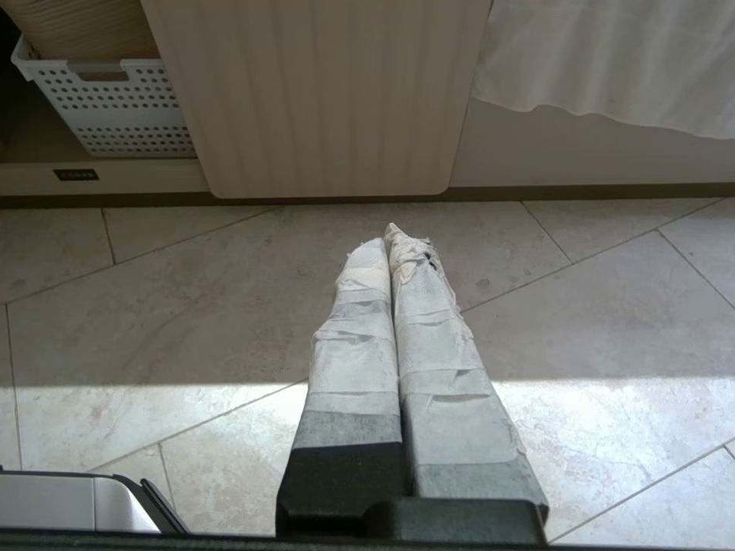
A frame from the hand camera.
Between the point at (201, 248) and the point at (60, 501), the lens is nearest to the point at (60, 501).
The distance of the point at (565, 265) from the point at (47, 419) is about 0.874 metres.
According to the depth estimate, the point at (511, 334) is 0.805 metres from the camera.
